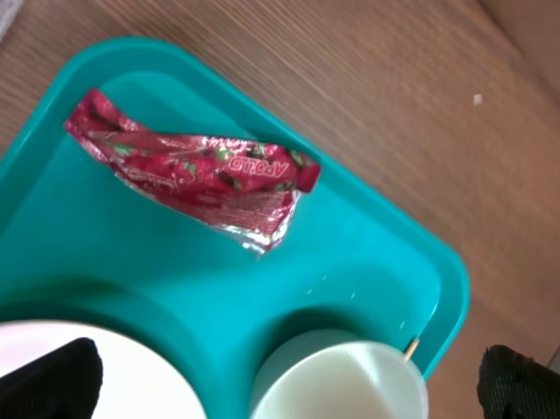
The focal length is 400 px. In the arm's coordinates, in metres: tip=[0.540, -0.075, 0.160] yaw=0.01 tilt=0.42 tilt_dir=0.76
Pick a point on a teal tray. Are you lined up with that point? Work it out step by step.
Teal tray: pixel (66, 249)
Spot straight below the gripper: (209, 233)
Gap right in the picture ≈ -0.080 m
Gap up in the picture ≈ -0.005 m
Picture right, in the arm's axes = (cos(yaw), sin(yaw)) = (cos(0.01), sin(0.01)) = (1.000, 0.010)
Picture up, in the arm's axes = (-sin(yaw), cos(yaw)) = (-0.010, 1.000)
Move = gap right × picture right + gap up × picture up = -0.080 × (1.000, 0.010) + (-0.005) × (-0.010, 1.000) = (-0.080, -0.006) m
Target = tip + move = (0.540, -0.075) + (-0.080, -0.006) = (0.460, -0.081) m
Length of the move = √((-0.080)² + (-0.006)²) = 0.080 m
Lined up (within 0.02 m)? 0.080 ≥ 0.02, so no
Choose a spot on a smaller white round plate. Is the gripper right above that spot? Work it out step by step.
Smaller white round plate: pixel (148, 408)
Spot straight below the gripper: (209, 233)
Gap right in the picture ≈ -0.041 m
Gap up in the picture ≈ -0.103 m
Picture right, in the arm's axes = (cos(yaw), sin(yaw)) = (cos(0.01), sin(0.01)) = (1.000, 0.010)
Picture up, in the arm's axes = (-sin(yaw), cos(yaw)) = (-0.010, 1.000)
Move = gap right × picture right + gap up × picture up = -0.041 × (1.000, 0.010) + (-0.103) × (-0.010, 1.000) = (-0.040, -0.103) m
Target = tip + move = (0.540, -0.075) + (-0.040, -0.103) = (0.500, -0.178) m
Length of the move = √((-0.040)² + (-0.103)²) = 0.110 m
Lined up (within 0.02 m)? 0.110 ≥ 0.02, so no
